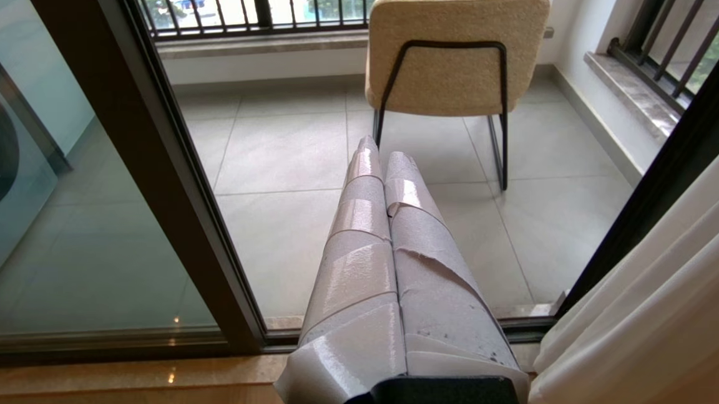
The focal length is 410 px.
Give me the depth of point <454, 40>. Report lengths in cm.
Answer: 125.7 cm
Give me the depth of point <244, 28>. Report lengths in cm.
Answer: 215.9 cm
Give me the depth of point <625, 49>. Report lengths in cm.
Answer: 185.1 cm
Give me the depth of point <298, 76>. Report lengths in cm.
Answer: 227.3 cm
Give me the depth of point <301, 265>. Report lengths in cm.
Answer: 146.4 cm
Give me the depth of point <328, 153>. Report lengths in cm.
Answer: 191.0 cm
